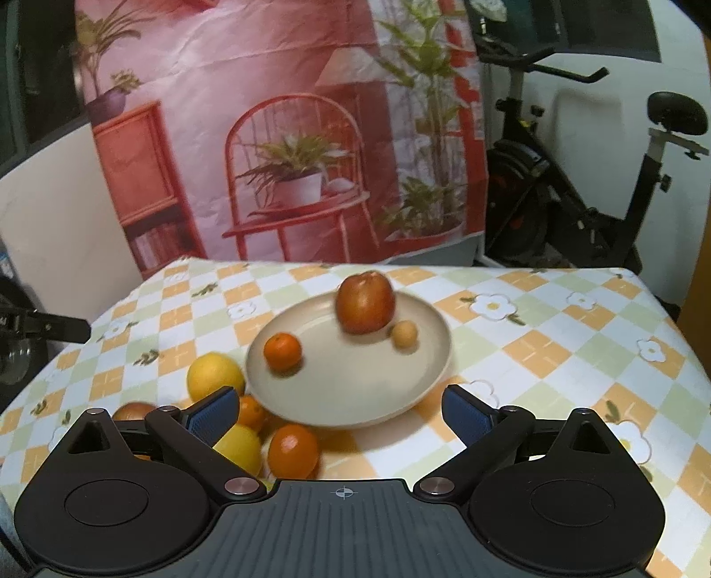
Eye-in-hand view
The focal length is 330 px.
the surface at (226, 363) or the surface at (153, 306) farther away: The surface at (153, 306)
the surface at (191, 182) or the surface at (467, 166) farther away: The surface at (467, 166)
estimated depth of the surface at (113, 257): 1024 millimeters
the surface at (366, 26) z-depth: 715 millimeters
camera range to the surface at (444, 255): 1230 millimeters
